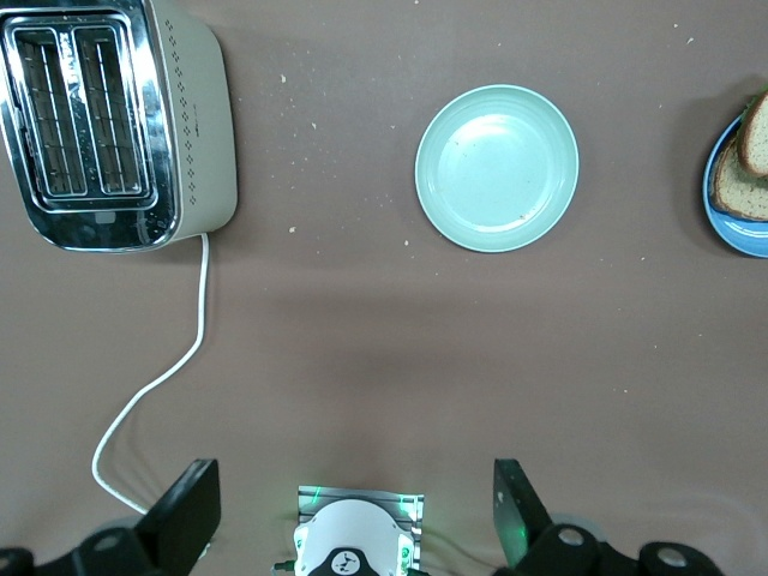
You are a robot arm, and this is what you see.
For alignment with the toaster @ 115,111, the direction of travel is left.
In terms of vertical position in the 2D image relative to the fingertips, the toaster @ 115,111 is further up.
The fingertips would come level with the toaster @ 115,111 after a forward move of 0.285 metres.
